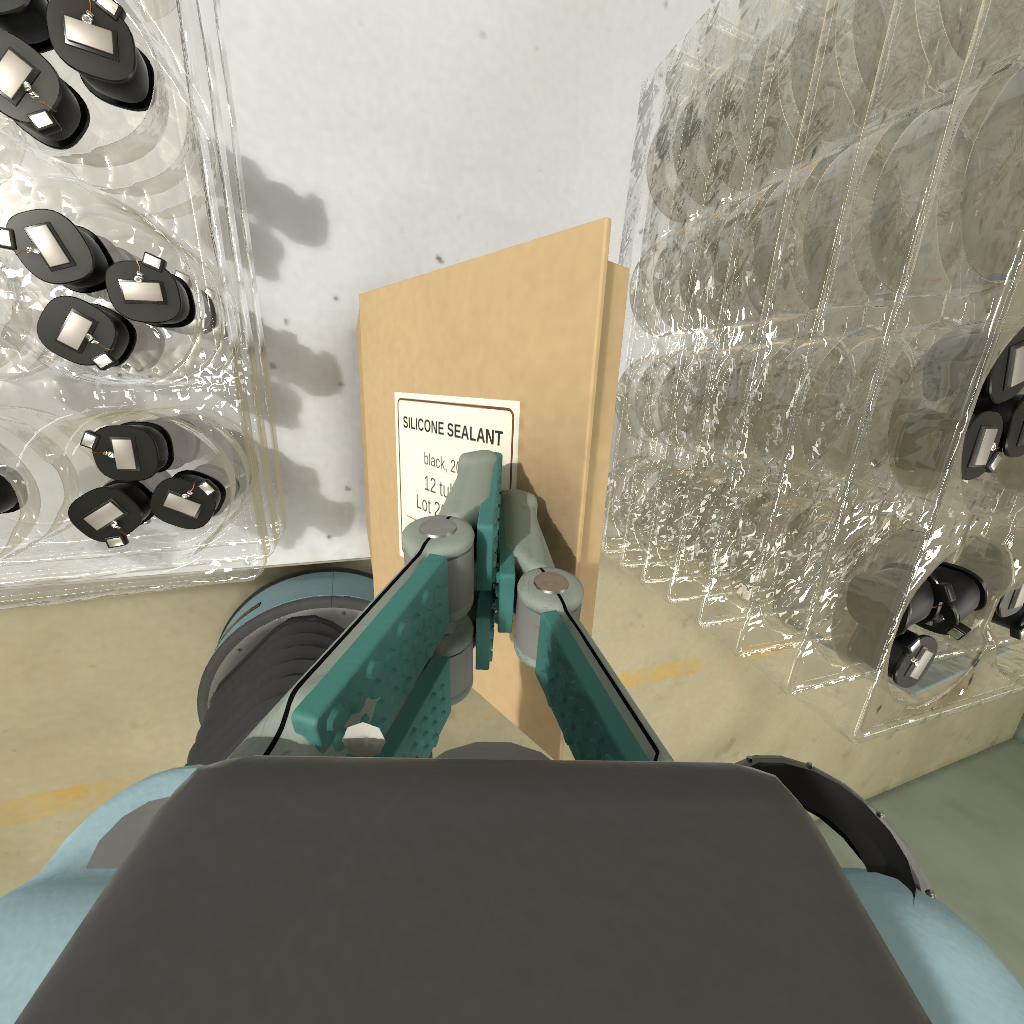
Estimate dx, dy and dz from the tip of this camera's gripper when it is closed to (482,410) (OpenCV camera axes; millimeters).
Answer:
(-7, -46, 31)

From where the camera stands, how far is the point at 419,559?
81mm

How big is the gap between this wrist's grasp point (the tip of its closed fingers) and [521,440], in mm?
38

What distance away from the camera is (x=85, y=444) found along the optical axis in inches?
9.34

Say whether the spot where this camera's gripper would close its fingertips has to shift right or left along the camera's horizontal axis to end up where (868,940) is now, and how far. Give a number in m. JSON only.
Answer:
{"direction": "right", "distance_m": 0.018}

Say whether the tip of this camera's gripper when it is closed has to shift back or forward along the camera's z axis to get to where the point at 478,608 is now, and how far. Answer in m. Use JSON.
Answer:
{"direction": "back", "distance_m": 0.024}

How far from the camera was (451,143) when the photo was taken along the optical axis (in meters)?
0.348

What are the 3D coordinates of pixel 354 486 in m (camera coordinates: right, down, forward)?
(-0.143, -0.023, 0.394)

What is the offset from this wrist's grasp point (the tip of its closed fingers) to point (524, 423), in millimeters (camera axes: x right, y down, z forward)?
(9, -38, 15)

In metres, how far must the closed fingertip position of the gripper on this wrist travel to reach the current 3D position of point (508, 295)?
0.081

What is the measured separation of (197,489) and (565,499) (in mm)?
242

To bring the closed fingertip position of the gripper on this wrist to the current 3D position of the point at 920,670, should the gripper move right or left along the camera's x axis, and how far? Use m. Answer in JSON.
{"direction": "right", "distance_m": 0.228}

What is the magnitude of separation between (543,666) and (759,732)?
8.419ft

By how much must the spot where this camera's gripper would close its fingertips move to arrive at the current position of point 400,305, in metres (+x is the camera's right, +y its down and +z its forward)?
(-0.046, -0.102, 0.064)

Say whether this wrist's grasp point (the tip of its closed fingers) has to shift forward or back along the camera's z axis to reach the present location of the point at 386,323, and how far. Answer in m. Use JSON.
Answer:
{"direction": "forward", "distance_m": 0.077}

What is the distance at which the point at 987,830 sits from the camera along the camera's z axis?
2.549m

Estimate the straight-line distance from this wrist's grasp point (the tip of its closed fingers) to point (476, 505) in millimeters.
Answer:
32

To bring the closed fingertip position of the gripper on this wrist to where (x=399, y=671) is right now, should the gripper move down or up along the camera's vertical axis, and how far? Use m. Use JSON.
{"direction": "down", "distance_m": 0.018}

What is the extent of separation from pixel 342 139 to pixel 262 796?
0.436 m

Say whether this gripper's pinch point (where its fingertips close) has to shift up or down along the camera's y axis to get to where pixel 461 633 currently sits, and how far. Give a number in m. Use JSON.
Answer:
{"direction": "down", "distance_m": 0.020}
